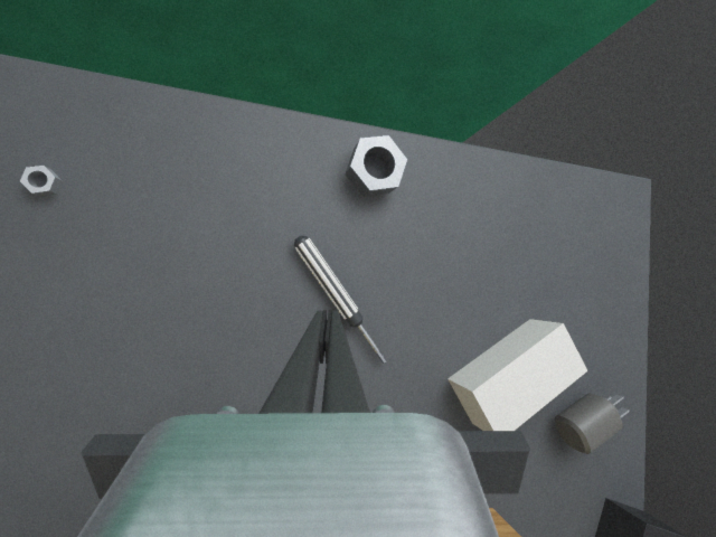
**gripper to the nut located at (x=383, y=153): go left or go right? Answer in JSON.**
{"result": "right"}

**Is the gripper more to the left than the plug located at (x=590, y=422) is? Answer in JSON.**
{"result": true}

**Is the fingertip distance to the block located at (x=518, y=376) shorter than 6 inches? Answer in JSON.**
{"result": false}

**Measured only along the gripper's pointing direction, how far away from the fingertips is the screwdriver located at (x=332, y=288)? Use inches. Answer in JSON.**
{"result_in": 4.1}

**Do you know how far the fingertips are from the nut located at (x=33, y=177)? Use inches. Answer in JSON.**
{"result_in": 8.6}

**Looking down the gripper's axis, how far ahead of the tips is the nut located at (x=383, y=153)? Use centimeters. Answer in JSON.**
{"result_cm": 15.6}

